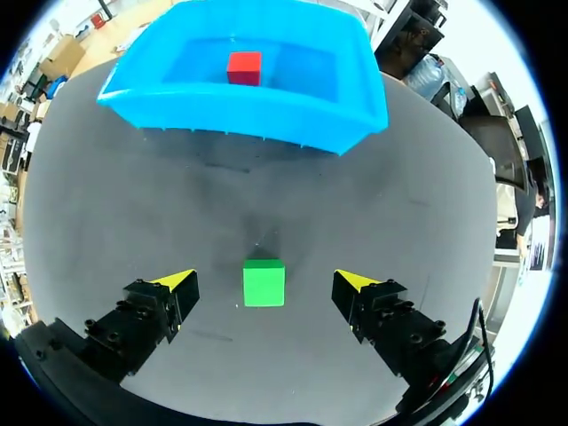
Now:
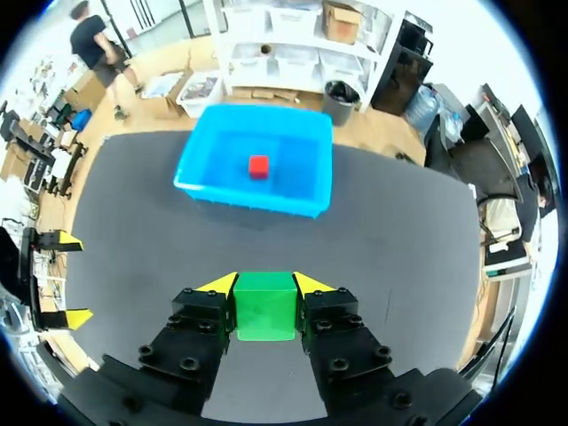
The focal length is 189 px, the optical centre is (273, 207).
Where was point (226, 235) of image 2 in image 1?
[183, 182]
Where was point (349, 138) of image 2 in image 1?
hidden
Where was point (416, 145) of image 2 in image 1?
hidden
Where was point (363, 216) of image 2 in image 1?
[404, 165]
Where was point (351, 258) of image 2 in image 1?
[391, 227]
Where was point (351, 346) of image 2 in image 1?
on the gripper
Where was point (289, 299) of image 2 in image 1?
moved
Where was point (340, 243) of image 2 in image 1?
[377, 202]
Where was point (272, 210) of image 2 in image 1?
[265, 137]
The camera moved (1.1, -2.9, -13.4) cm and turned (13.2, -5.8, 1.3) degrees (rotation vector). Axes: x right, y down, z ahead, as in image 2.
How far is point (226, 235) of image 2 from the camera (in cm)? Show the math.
Match in image 1: (183, 182)
Lens distortion: too large to triangulate
Depth by eye ≈ 29.4 cm
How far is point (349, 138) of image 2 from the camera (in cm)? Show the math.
Match in image 1: hidden, so can't triangulate
Depth by eye ≈ 119.1 cm
